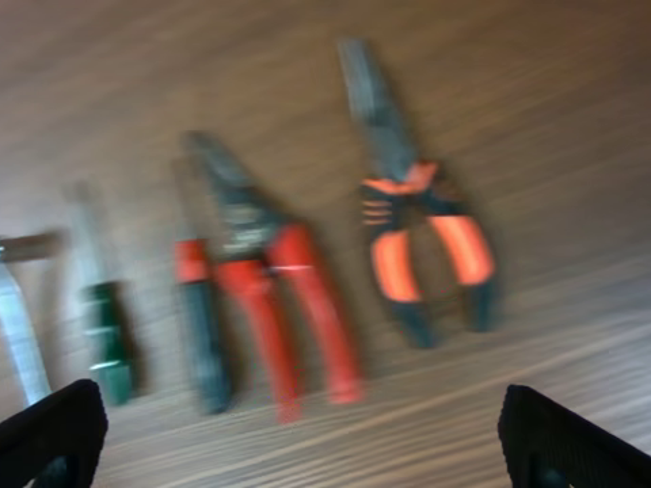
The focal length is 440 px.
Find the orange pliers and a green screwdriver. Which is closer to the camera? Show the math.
Orange pliers: at (403, 187), depth: about 22.0 cm
Green screwdriver: at (105, 311), depth: about 25.9 cm
Comparison: 22.0 < 25.9
Closer: orange pliers
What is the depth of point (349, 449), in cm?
24.4
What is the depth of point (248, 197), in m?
0.240
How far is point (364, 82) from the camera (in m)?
0.229
